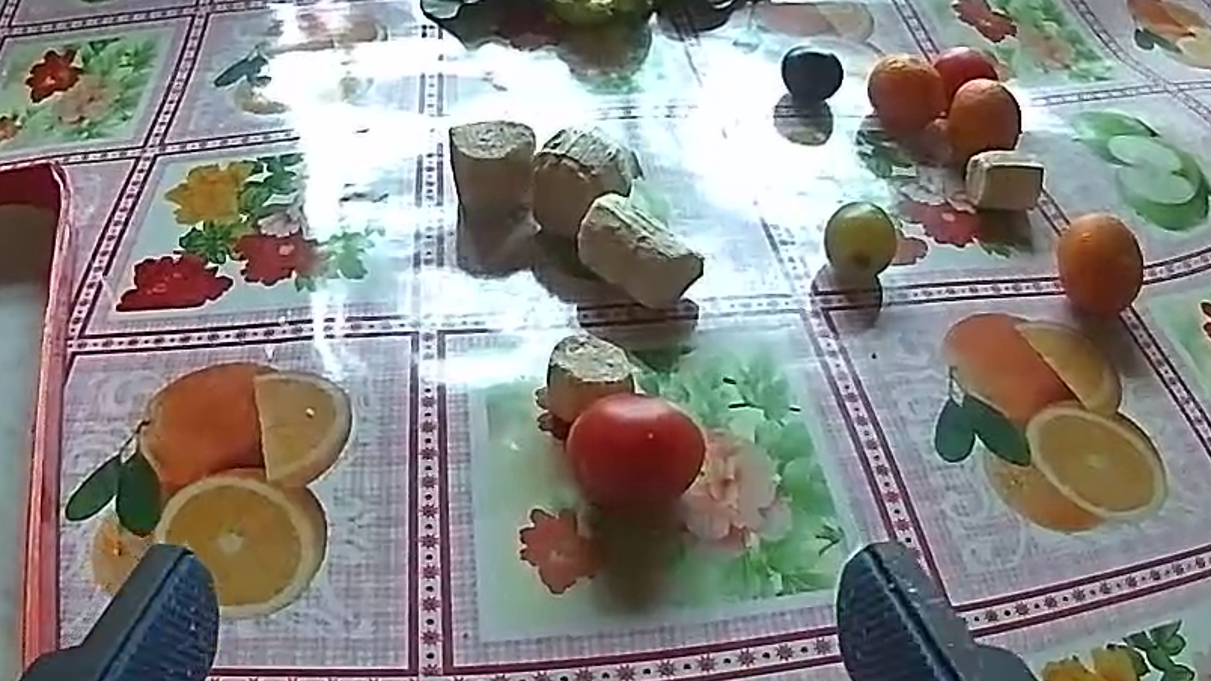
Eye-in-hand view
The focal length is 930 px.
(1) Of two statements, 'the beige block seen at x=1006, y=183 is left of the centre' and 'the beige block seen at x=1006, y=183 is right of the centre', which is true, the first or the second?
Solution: the second
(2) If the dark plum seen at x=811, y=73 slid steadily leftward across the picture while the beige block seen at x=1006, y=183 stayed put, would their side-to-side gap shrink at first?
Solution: no
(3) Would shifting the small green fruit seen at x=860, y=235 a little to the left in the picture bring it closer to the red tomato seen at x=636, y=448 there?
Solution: yes
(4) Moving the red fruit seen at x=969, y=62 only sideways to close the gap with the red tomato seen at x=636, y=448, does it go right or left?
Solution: left
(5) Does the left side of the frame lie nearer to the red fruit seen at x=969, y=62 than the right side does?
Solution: no
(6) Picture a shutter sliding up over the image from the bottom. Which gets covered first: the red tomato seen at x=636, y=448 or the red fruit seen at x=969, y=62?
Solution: the red tomato
